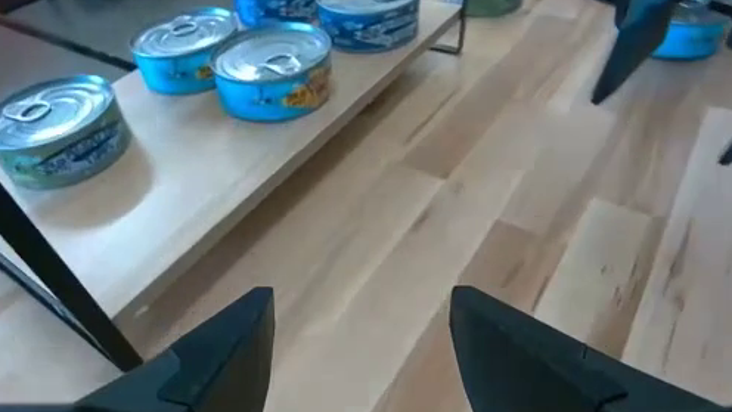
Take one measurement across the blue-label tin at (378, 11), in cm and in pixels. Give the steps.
True span ≈ 7.9 cm
Edges: (318, 11), (418, 11)
Apparent span = 418 - 318 = 100 px
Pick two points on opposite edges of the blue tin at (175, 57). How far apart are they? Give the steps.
True span ≈ 6.7 cm
Edges: (138, 70), (221, 43)
Apparent span = √((221 - 138)² + (70 - 43)²) = 87 px
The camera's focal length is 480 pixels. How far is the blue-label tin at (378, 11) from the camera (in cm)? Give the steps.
Distance from the camera = focal length · true span / apparent span = 480 · 7.9 / 100 = 37.9 cm
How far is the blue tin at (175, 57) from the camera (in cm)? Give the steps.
Distance from the camera = focal length · true span / apparent span = 480 · 6.7 / 87 = 37.0 cm
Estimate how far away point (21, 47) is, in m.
2.68
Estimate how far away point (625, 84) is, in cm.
39.3
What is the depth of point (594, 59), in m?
0.43
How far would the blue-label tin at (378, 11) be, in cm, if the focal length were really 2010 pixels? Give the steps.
Distance from the camera = focal length · true span / apparent span = 2010 · 7.9 / 100 = 158.8 cm
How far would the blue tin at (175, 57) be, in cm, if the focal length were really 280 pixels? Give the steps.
Distance from the camera = focal length · true span / apparent span = 280 · 6.7 / 87 = 21.6 cm
